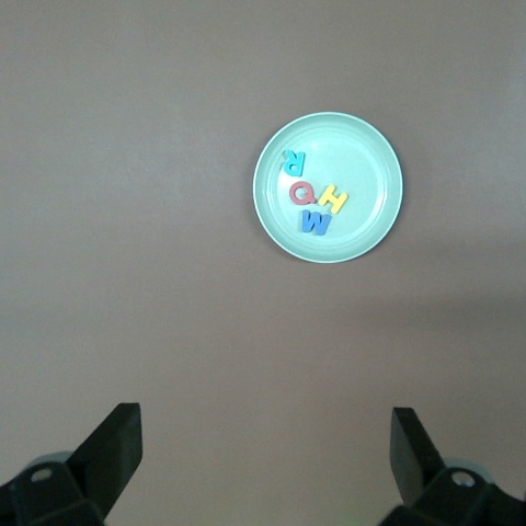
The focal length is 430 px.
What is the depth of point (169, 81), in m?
0.583
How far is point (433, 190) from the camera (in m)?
0.585
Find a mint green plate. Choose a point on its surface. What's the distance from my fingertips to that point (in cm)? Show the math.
Where the fingertips would meet: at (267, 428), depth ≈ 16.4 cm
Mint green plate: at (347, 156), depth ≈ 57.8 cm
Forward = object depth - fingertip depth = 57.8 - 16.4 = 41.4 cm
Right of the fingertips ≈ 8.4 cm
Down from the fingertips ≈ -21.4 cm
Total distance = √(forward² + right² + down²) = √(41.4² + 8.4² + (-21.4)²) = 47.4 cm
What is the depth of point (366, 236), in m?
0.585
